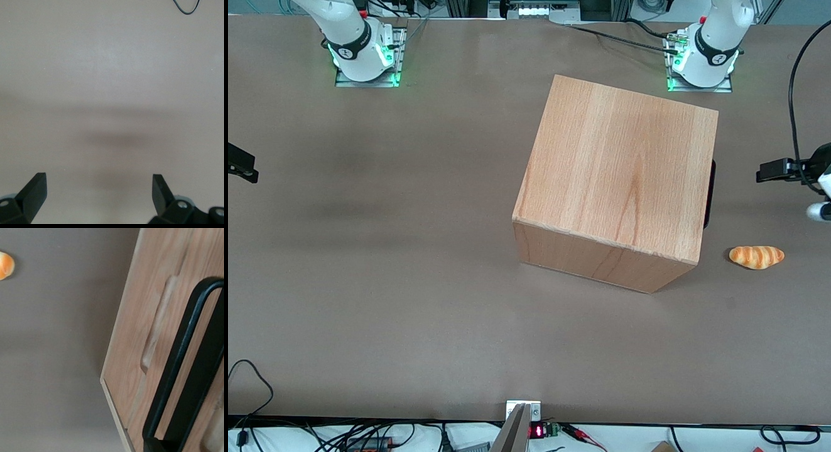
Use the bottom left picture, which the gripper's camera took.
Prompt: camera to the black bar handle seen at <200, 359> longer than camera to point <64, 374>? Answer yes or no.
Response: no

Prompt: How far does the camera sit from point <168, 251>? Reply in plain English.
Response: Roughly 34.6 cm.

Prompt: what is distance of point <130, 240> to the camera
Reply in plain English.
Response: Estimated at 44.8 cm.

Prompt: Find the depth of point <98, 341>. Reply in plain English.
Response: About 50.1 cm.

Prompt: the camera and point <97, 293> more than 31 cm apart? Answer yes or no.
Response: yes

Prompt: Depth of point <64, 404> from the viewer? Reply in plain English.
Response: Approximately 53.3 cm.

Prompt: Is point <46, 352> less than 100 cm away from where the picture was taken? Answer yes or no.
Response: yes

